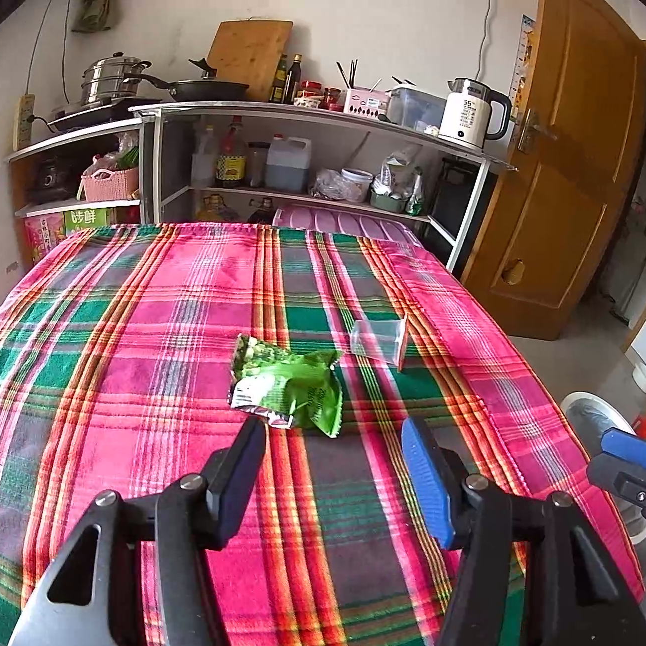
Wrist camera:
object width the green wrapper	0.05 meters
the green wrapper distance to camera	0.17 meters
the worktop distance from lens	0.19 meters
